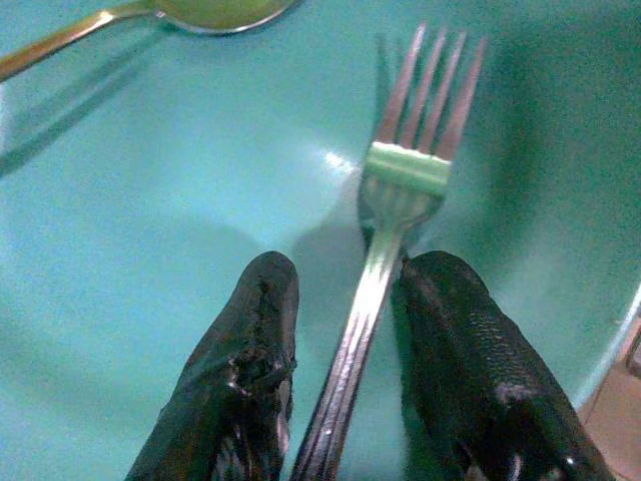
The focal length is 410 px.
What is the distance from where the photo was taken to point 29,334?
0.12 metres

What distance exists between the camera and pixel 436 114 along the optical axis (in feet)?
0.36

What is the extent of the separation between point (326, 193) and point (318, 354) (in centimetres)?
4.3

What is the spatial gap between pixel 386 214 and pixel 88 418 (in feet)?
0.31

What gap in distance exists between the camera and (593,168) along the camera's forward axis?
3.44 inches

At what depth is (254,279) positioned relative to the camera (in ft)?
0.29

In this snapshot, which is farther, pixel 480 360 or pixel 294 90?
pixel 294 90

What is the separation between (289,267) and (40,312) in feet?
0.29

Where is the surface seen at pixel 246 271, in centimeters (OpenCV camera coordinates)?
(-1.7, 0.8, 9.5)

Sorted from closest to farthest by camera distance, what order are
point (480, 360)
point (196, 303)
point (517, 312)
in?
1. point (480, 360)
2. point (517, 312)
3. point (196, 303)

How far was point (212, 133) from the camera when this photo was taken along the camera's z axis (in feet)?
0.39

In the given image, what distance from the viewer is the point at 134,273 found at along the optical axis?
0.12 metres

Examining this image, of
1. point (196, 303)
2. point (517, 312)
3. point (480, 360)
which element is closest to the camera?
point (480, 360)

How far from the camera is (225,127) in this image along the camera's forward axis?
12.0cm

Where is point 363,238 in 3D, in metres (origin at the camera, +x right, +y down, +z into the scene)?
(0.012, 0.001, 0.111)

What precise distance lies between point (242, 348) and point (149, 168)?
0.254 feet

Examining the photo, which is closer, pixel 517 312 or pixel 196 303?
pixel 517 312

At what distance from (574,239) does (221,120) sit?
0.10 m

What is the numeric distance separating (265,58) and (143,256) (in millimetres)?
73

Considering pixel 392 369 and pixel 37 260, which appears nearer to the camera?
pixel 392 369

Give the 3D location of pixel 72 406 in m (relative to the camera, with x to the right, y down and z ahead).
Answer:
(-0.066, 0.045, 0.107)

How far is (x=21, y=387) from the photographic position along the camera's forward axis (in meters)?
0.11

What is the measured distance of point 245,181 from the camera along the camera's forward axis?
116 millimetres
